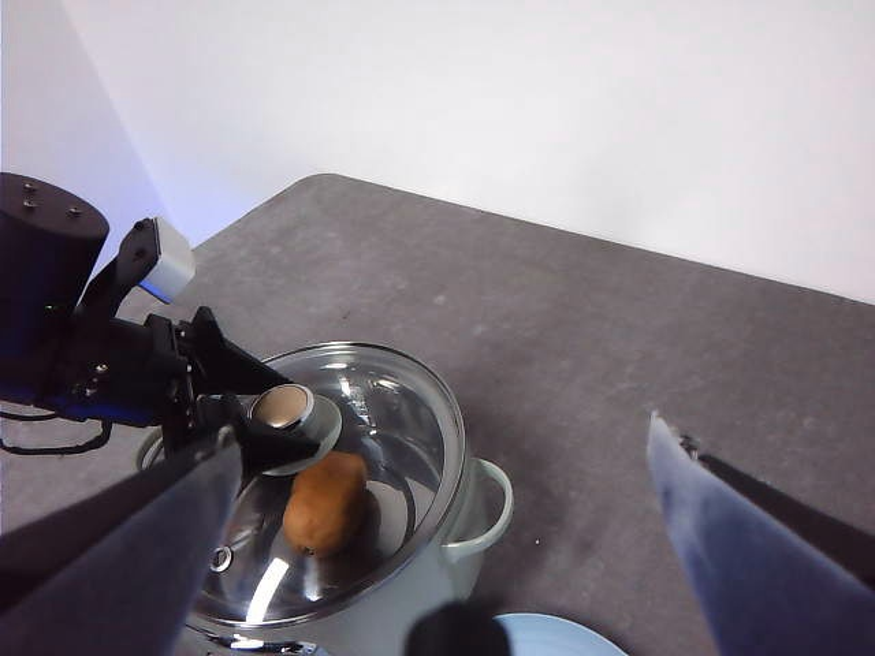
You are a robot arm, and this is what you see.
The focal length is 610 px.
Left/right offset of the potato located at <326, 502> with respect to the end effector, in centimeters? 9 centimeters to the left
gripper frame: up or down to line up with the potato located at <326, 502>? down
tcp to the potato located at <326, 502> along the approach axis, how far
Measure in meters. 0.27 meters
